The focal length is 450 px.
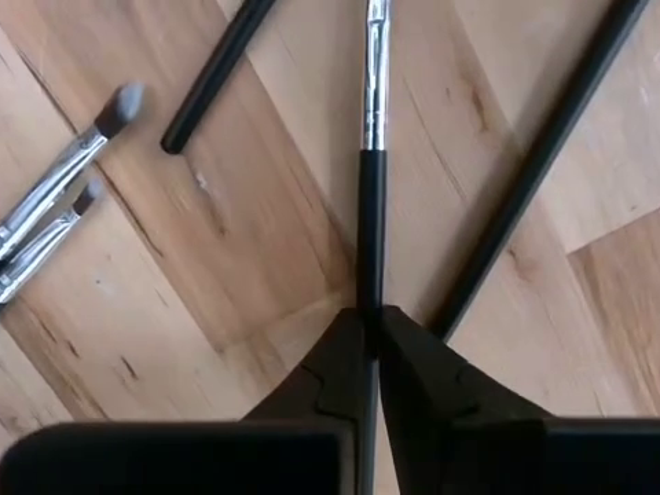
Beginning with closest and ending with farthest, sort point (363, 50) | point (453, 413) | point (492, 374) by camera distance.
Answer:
point (453, 413)
point (363, 50)
point (492, 374)

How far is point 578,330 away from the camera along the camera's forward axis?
104mm

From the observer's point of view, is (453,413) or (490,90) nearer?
(453,413)

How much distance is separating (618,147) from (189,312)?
99 millimetres

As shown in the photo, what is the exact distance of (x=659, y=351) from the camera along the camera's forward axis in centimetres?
10.6

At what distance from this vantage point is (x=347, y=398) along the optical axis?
2.47 inches

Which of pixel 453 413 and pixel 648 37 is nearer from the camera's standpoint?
pixel 453 413

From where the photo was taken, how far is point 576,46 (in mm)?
87

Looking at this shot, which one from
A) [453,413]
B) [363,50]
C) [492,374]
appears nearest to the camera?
[453,413]

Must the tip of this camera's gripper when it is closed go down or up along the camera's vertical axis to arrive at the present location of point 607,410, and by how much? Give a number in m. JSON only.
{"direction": "down", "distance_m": 0.022}

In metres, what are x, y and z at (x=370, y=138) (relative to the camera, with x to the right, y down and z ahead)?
(0.008, -0.022, 0.090)

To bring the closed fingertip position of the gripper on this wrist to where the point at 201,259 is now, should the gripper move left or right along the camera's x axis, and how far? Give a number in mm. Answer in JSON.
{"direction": "left", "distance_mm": 39}

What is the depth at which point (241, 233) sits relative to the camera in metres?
0.10

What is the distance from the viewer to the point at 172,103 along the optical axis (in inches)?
3.47

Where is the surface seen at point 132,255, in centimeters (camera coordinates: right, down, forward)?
(-4.3, 0.2, 9.7)

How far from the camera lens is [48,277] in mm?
97

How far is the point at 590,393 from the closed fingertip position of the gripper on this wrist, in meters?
0.06

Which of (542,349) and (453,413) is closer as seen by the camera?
(453,413)

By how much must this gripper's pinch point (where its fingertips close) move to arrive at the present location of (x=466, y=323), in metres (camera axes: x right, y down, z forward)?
(0.021, -0.001, -0.006)

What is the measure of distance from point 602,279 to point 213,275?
0.289 feet

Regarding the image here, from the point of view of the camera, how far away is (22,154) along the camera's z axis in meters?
0.09

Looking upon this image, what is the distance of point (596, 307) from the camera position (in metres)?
0.10

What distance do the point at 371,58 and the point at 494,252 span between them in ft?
0.16

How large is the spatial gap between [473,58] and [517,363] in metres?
0.07

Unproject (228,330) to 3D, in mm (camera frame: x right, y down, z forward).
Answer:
(-23, 19, 102)

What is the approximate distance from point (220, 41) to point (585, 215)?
0.274ft

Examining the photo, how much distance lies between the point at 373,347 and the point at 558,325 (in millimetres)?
45
